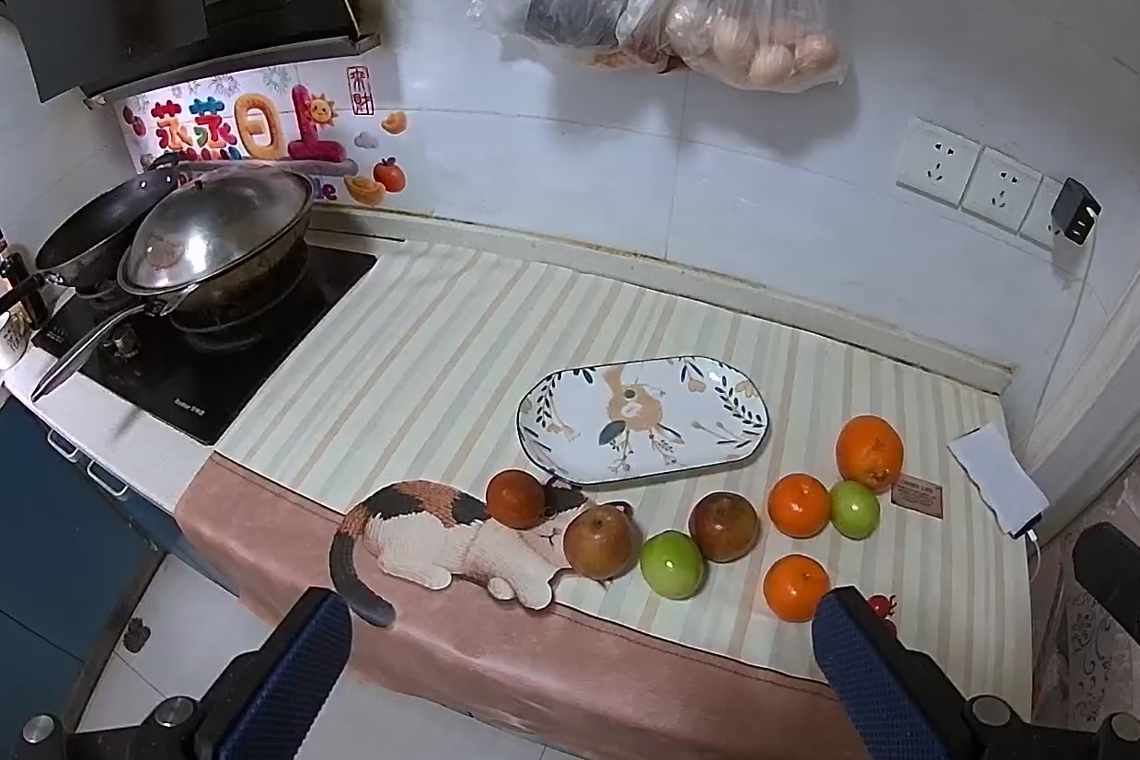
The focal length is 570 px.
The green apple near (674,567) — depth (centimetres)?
About 47.7 cm
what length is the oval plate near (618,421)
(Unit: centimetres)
About 27.8 cm
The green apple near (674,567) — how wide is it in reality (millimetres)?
About 55 mm
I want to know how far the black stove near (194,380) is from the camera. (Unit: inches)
About 26.0 in
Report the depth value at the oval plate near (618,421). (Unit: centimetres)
About 62.5 cm
